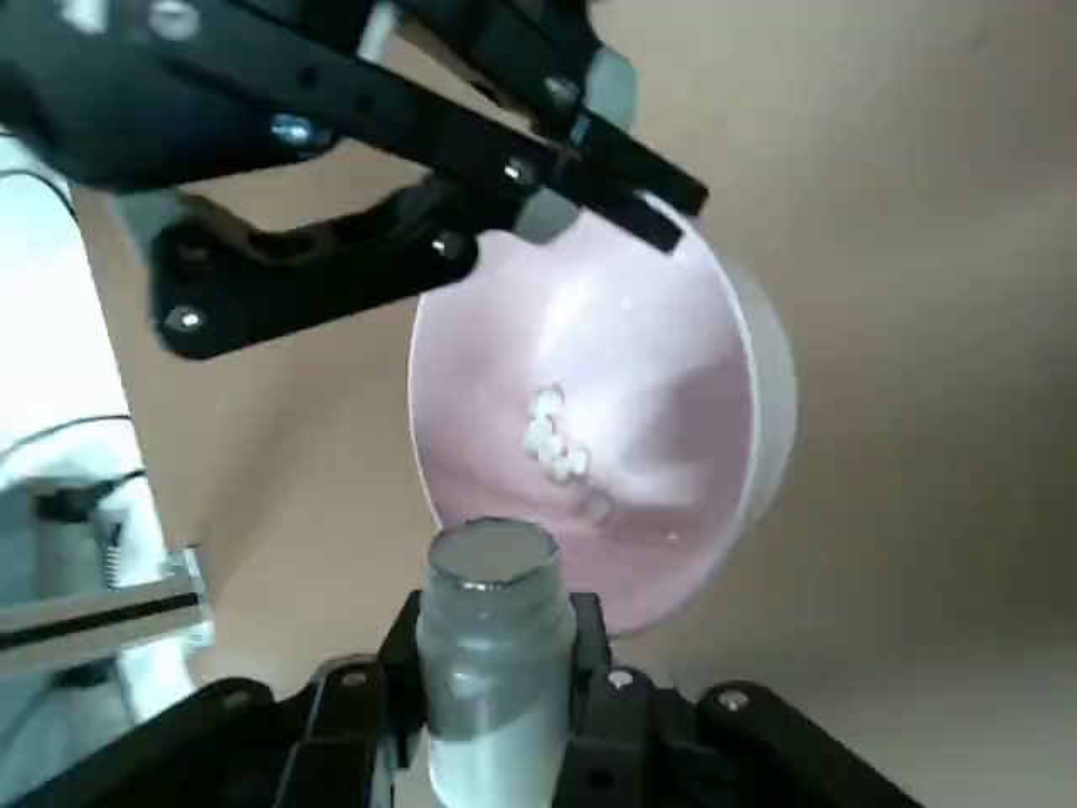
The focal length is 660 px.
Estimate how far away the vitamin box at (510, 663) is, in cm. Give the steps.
Actual size ≈ 2.8 cm
Opposite edges: (419, 663), (571, 663)
Apparent size = 571 - 419 = 152 px
Distance from the camera = focal length × actual size / apparent size = 660 × 2.8 / 152 = 12.2 cm
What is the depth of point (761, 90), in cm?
35.6
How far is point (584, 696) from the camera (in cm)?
11.3
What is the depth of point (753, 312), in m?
0.14
